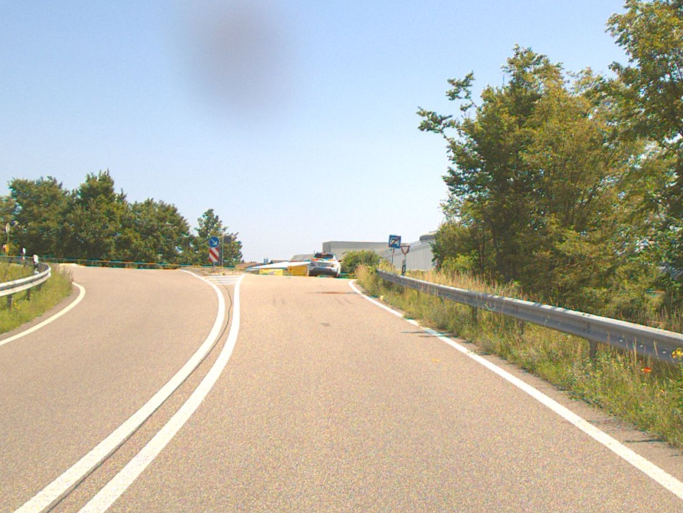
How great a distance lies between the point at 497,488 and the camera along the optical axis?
6.62 metres

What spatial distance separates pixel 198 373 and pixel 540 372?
4.42 m

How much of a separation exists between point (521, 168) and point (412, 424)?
28015mm

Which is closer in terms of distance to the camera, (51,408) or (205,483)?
(205,483)

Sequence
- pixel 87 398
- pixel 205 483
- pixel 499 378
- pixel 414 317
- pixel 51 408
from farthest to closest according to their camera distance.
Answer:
pixel 414 317, pixel 499 378, pixel 87 398, pixel 51 408, pixel 205 483

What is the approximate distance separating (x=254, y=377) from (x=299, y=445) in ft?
14.4

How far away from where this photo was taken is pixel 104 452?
8.05 metres

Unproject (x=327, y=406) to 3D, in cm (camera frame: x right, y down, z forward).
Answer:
(-14, 145, 1025)

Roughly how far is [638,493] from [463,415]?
10.8 feet

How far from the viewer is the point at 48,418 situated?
9838 mm

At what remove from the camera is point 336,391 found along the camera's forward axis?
1138cm

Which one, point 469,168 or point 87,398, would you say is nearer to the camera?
point 87,398

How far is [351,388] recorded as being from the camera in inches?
464

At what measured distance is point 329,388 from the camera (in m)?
11.6

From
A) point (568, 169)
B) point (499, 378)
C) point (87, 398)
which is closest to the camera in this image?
point (87, 398)

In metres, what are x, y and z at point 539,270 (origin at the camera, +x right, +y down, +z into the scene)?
(6.99, 0.45, 35.13)

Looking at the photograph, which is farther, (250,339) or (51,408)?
(250,339)

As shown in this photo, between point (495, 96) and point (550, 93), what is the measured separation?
8.62 m

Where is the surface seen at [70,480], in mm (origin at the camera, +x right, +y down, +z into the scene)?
(-1854, 1462, 7079)

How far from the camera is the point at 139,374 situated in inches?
520

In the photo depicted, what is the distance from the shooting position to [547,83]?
3334 cm

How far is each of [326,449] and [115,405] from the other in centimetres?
335

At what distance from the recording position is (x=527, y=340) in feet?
46.7
